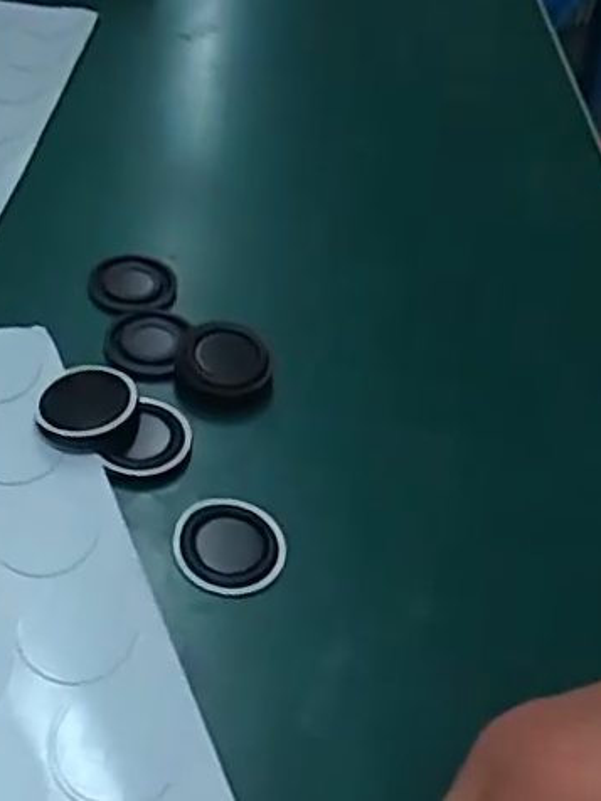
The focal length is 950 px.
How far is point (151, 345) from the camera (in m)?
0.396
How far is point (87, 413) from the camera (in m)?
0.358
